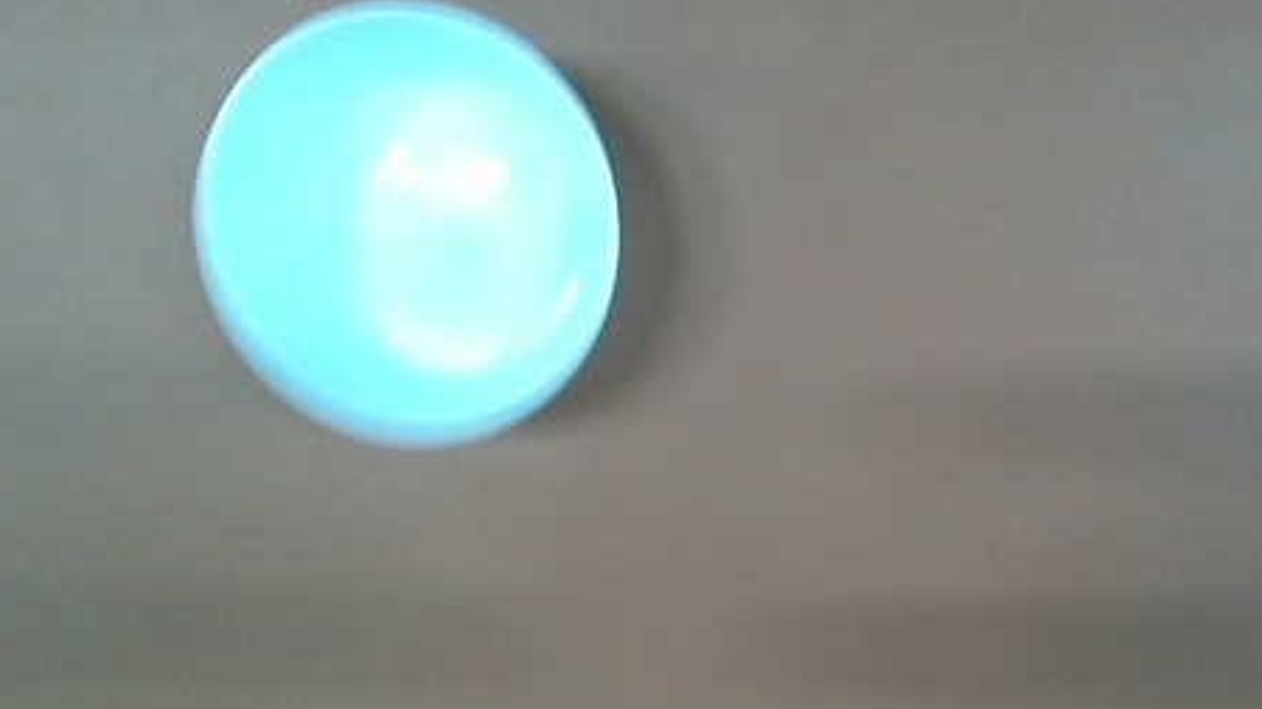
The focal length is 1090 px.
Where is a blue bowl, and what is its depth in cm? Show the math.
Position in the image: (402, 189)
Edge pixels: (406, 1), (406, 444)
Apparent span = 444 − 1 = 443 px
Physical span ≈ 12.6 cm
Distance from the camera = focal length × physical span ÷ apparent span = 1090 × 12.6 ÷ 443 = 31.0 cm
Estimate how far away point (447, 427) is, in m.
0.327
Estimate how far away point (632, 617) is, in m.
0.372
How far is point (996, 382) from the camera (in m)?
0.358
